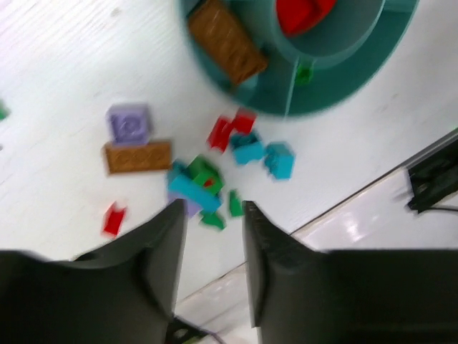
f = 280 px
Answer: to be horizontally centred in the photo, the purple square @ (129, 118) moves right.
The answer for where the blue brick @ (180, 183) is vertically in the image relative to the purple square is down.
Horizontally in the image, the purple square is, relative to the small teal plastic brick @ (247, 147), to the left.
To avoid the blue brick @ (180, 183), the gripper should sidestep right.
